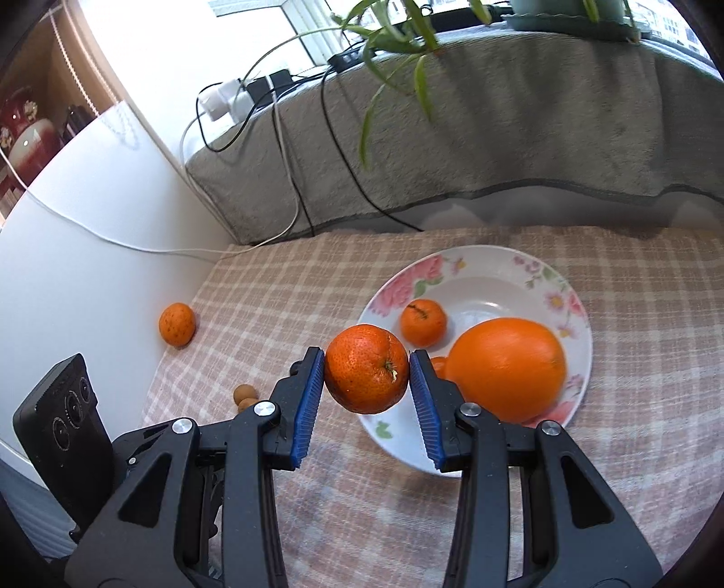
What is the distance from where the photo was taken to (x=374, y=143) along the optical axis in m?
0.265

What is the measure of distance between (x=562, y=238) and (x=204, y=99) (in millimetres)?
462

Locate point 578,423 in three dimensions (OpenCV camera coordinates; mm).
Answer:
(148, 95, 130)

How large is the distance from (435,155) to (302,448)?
0.891 feet

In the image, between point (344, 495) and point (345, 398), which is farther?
point (344, 495)

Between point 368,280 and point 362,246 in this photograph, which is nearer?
point 368,280

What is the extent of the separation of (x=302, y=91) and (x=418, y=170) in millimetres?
154

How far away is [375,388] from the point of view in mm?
111

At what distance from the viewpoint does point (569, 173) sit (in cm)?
19.3

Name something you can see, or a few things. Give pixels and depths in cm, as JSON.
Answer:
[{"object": "orange", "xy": [367, 375], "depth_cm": 11.3}]

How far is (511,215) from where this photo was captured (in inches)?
10.93

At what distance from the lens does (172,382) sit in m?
0.331

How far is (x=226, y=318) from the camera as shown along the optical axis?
1.220ft

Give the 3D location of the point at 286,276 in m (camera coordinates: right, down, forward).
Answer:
(-0.104, -0.012, 0.367)

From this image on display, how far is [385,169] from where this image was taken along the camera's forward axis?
289mm

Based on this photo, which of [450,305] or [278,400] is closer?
[278,400]

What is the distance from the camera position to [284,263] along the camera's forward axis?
1.280 ft

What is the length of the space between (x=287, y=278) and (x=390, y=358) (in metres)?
0.272
